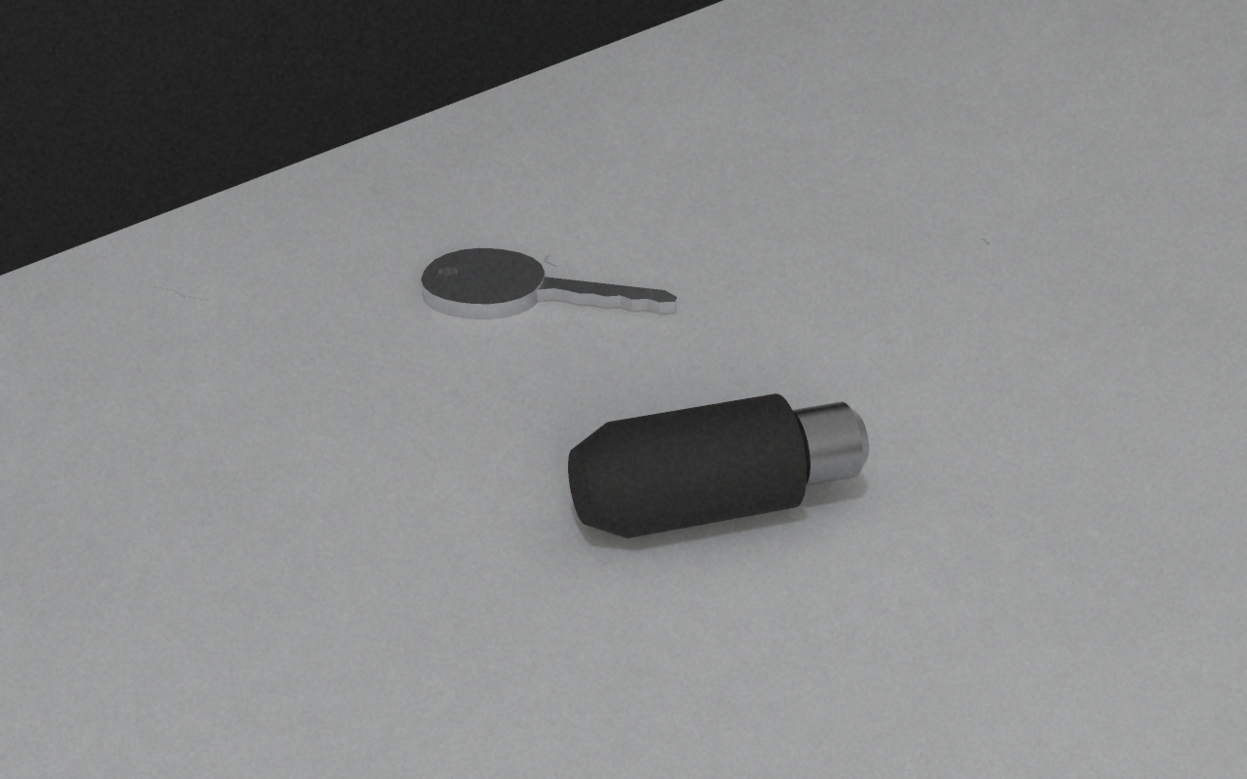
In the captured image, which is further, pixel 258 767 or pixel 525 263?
pixel 525 263

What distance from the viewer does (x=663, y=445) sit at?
1.324 feet

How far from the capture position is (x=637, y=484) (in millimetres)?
401

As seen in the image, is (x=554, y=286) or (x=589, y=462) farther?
(x=554, y=286)

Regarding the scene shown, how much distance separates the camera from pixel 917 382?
1.511 feet

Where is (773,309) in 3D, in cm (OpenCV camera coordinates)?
(3.1, -1.6, 48.7)

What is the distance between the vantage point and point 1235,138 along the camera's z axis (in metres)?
0.561

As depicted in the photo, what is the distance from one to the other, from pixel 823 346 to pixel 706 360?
0.024 m

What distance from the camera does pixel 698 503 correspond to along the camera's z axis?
40.6 centimetres

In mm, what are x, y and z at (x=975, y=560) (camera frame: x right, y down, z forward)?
(60, 29, 407)

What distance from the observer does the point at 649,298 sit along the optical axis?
484 millimetres

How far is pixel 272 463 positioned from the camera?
1.427ft

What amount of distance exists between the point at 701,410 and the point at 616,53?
21.6 cm

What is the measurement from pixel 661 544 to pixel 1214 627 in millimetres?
94

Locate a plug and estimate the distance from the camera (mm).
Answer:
(711, 463), 404 mm

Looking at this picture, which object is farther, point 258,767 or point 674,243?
point 674,243

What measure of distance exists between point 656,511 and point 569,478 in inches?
0.75

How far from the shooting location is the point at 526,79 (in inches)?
23.33
